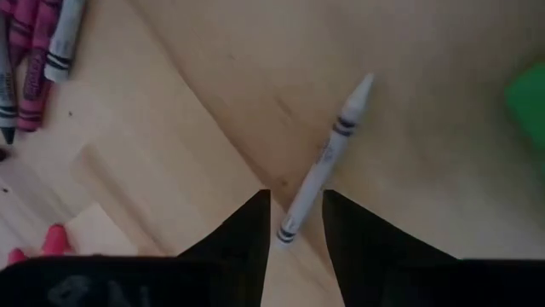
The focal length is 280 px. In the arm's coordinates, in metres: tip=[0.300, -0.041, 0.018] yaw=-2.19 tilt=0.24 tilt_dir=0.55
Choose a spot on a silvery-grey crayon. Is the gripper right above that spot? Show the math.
Silvery-grey crayon: pixel (324, 162)
Spot straight below the gripper: (306, 185)
Gap right in the image ≈ 0.008 m
Gap up in the image ≈ 0.012 m
Image right, in the arm's axes = (cos(yaw), sin(yaw)) = (cos(-2.19), sin(-2.19)) = (-0.580, -0.814)
Image up, in the arm's axes = (-sin(yaw), cos(yaw)) = (0.814, -0.580)
Move = gap right × image right + gap up × image up = 0.008 × (-0.580, -0.814) + 0.012 × (0.814, -0.580) = (0.005, -0.013) m
Goal = tip + move = (0.300, -0.041) + (0.005, -0.013) = (0.305, -0.054) m
Length of the move = √(0.005² + (-0.013)²) = 0.014 m
Lined up (within 0.02 m)? 0.014 < 0.02, so yes
